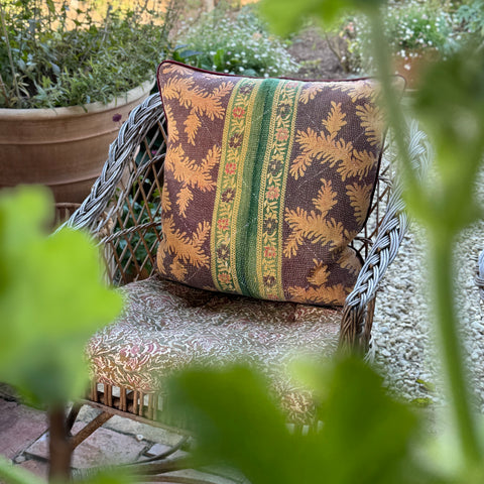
I'd like to know the width of the block print cushion at (266, 183). Measure in meters.
Answer: 0.42 metres
What would you say the width of the wicker chair is in meters?
Answer: 0.68 metres
What distance is the wicker chair from the camera at in meters?
Answer: 2.24 metres
Say how far the embroidered seat cover at (210, 339) is from the block print cushion at (266, 183). Measure in meters.
Answer: 0.34 metres
